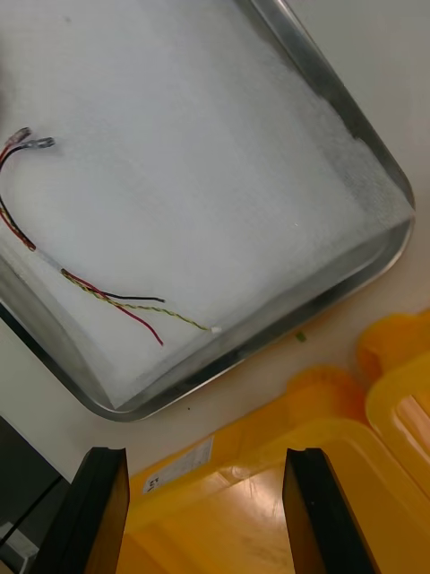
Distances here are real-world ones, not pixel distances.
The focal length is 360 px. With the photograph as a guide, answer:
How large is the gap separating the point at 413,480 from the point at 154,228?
0.209 metres

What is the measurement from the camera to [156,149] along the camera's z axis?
218mm

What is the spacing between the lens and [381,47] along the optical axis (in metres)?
0.182

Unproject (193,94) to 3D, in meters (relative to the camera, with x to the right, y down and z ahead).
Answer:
(-0.008, -0.111, 0.203)

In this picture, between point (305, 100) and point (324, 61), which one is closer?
point (324, 61)

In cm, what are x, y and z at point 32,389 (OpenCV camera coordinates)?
(-15.9, 9.4, 32.1)

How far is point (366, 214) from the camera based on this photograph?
0.202 m

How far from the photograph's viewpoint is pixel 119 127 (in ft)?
0.715

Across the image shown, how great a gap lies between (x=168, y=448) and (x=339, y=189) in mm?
250

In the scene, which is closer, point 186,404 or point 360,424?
point 360,424

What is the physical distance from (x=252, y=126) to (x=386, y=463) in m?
0.200

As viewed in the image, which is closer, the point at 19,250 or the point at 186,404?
the point at 19,250

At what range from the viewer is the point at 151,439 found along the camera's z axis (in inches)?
12.19

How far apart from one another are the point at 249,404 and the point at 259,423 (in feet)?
0.097

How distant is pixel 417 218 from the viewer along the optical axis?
0.207 meters

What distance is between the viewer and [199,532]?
329 mm

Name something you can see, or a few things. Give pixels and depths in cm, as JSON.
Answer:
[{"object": "tray", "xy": [359, 126], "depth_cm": 16.7}]

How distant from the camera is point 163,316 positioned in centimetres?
25.3
